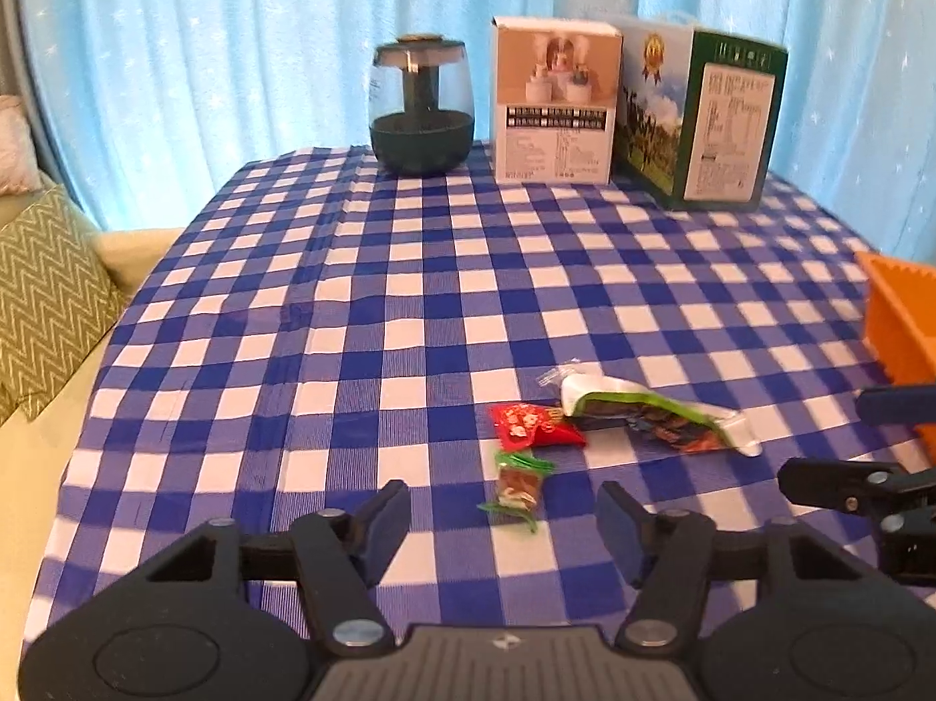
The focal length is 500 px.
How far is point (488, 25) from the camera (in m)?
0.681
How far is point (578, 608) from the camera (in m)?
0.204
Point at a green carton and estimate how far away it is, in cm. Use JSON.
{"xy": [698, 92], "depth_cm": 40.2}
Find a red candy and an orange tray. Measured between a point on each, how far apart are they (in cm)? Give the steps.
Red candy: at (524, 426), depth ≈ 26.1 cm
Orange tray: at (928, 318), depth ≈ 34.3 cm
Difference across the image ≈ 39.7 cm
Depth difference = 34.3 - 26.1 = 8.2 cm
Straight-line distance = √(difference across the image² + depth difference²) = √(39.7² + 8.2²) = 40.5 cm
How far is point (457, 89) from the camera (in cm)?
51.8
